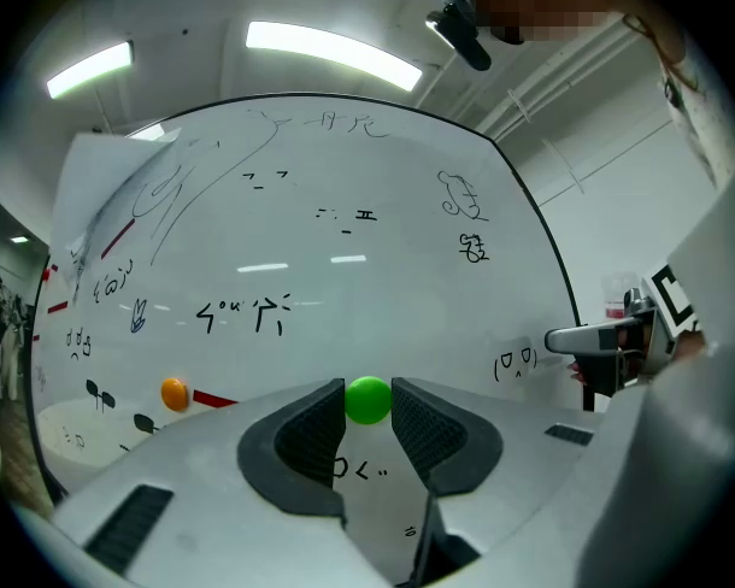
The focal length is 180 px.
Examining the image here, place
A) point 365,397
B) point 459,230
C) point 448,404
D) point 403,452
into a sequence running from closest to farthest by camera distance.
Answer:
point 448,404 < point 365,397 < point 403,452 < point 459,230

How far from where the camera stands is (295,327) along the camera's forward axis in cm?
14.9

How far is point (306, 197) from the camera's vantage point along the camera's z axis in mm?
190

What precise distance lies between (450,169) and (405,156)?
0.282 ft

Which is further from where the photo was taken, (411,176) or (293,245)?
(411,176)

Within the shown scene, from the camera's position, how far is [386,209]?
0.678 feet

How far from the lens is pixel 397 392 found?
102mm

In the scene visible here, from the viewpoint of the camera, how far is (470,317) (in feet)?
0.617

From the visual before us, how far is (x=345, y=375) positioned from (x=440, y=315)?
11.1 cm

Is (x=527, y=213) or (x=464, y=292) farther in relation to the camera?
(x=527, y=213)

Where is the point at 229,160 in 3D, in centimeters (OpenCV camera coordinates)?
(-19.6, -19.0, 18.5)

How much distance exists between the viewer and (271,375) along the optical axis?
134 mm

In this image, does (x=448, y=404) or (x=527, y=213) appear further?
(x=527, y=213)

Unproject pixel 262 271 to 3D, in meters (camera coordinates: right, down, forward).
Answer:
(-0.099, -0.021, 0.156)

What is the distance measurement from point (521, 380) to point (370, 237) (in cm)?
25.7

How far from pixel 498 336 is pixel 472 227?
0.154 metres

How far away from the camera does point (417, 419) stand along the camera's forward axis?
83 millimetres

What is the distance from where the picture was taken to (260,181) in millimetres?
184

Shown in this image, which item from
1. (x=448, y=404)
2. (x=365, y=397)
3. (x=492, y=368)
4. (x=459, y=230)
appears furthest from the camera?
(x=459, y=230)

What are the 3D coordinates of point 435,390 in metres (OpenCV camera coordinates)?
(0.038, 0.054, 0.091)

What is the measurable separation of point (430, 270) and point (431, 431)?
0.158m

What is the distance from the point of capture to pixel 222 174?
17.7 cm

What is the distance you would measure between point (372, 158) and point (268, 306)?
0.817 ft
